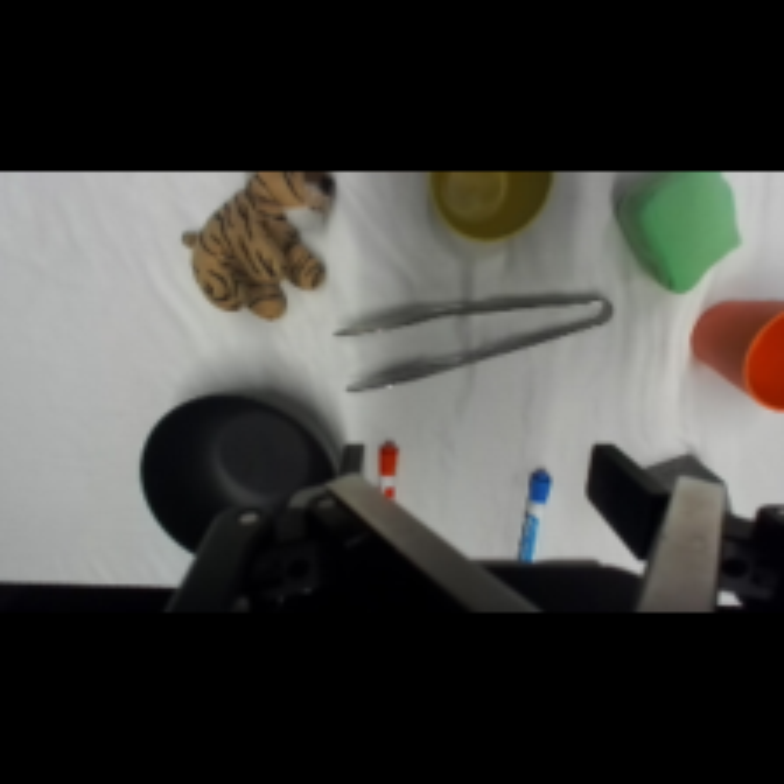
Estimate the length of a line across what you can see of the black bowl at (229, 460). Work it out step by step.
Actual size: about 15.0 cm
Edges: (148, 499), (296, 419)
Apparent size = sqrt((296 - 148)^2 + (499 - 419)^2) = 168 px
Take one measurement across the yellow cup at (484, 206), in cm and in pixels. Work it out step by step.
Actual size: about 8.3 cm
Edges: (435, 206), (544, 206)
Apparent size = 544 - 435 = 109 px
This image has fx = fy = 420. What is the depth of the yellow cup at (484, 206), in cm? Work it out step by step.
Distance from the camera = focal length * actual size / apparent size = 420 * 8.3 / 109 = 32.0 cm
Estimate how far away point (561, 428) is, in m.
0.404
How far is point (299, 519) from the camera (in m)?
0.107
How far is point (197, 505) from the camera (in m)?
0.417
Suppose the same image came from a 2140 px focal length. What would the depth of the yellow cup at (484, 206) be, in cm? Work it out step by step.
Distance from the camera = focal length * actual size / apparent size = 2140 * 8.3 / 109 = 163.0 cm
